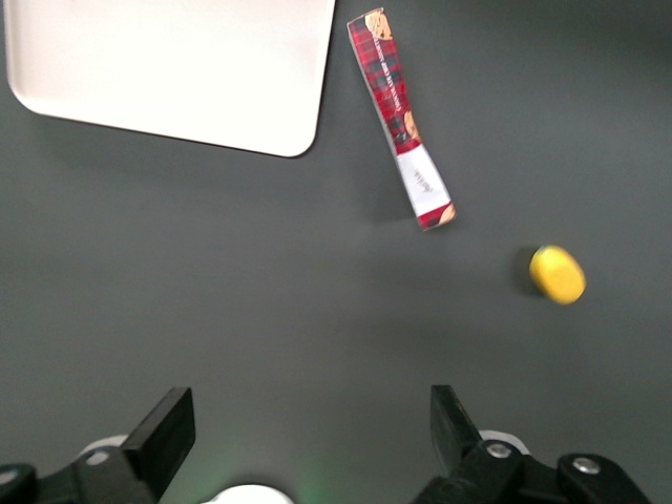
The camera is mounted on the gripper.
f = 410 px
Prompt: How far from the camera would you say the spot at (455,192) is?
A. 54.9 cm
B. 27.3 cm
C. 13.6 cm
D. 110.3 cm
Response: A. 54.9 cm

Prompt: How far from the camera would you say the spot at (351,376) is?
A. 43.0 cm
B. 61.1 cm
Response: B. 61.1 cm

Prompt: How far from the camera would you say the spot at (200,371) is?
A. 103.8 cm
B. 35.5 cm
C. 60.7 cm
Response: C. 60.7 cm

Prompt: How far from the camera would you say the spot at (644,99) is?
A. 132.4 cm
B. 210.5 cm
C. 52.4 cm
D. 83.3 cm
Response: C. 52.4 cm

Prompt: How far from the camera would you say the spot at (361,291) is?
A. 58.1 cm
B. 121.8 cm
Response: A. 58.1 cm

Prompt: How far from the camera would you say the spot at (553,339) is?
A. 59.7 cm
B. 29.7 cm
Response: A. 59.7 cm

